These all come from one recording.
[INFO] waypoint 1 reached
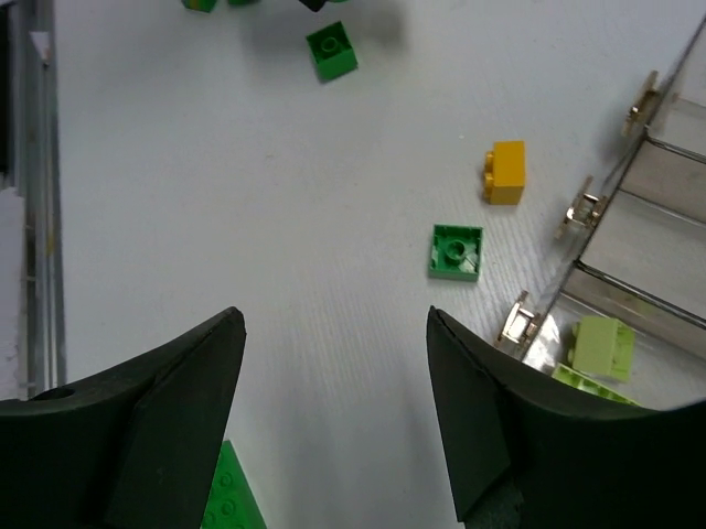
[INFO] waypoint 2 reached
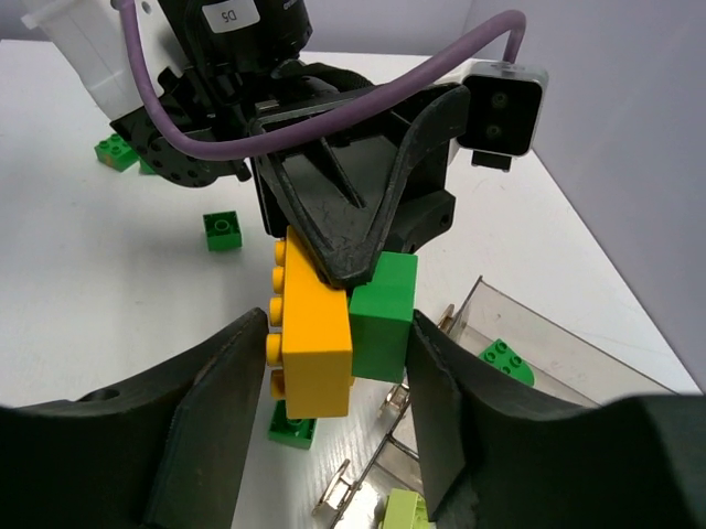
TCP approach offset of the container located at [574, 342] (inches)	3.7
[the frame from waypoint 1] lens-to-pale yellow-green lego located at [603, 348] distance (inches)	9.1
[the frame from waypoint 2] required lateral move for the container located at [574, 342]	right
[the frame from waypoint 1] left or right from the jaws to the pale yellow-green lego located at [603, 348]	right
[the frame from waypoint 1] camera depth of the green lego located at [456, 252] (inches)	11.3
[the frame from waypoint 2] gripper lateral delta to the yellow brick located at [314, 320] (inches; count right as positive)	-0.2
